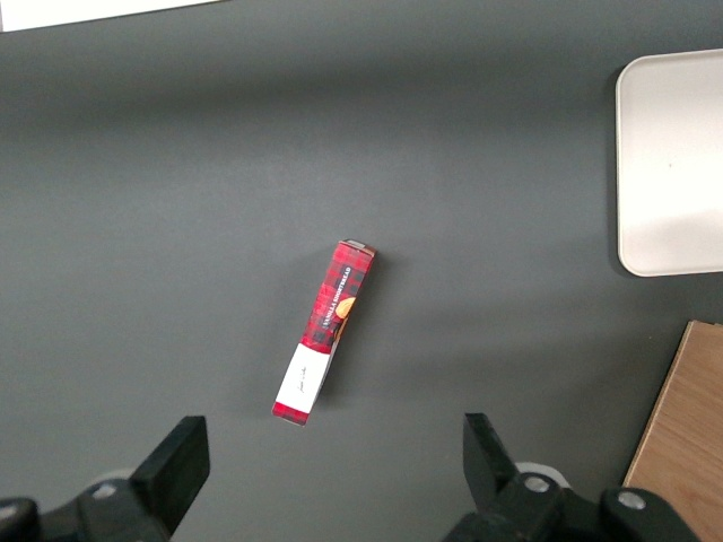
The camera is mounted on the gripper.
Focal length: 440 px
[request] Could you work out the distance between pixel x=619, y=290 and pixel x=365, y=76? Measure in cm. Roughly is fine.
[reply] The distance from pixel x=619, y=290 to pixel x=365, y=76 is 42 centimeters.
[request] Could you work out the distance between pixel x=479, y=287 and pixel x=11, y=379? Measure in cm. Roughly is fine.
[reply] The distance from pixel x=479, y=287 to pixel x=11, y=379 is 64 centimeters.
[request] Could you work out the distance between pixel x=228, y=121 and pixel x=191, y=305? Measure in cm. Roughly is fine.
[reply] The distance from pixel x=228, y=121 to pixel x=191, y=305 is 24 centimeters.
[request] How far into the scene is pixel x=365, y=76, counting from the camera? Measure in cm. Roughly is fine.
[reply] The photo places pixel x=365, y=76 at a depth of 53 centimeters.
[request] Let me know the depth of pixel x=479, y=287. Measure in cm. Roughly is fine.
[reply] In camera coordinates, pixel x=479, y=287 has a depth of 56 centimeters.
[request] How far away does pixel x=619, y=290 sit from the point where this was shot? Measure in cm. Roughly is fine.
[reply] From where the picture was taken, pixel x=619, y=290 is about 55 centimeters away.
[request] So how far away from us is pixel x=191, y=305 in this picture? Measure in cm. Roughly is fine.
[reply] In this image, the depth of pixel x=191, y=305 is roughly 57 centimeters.
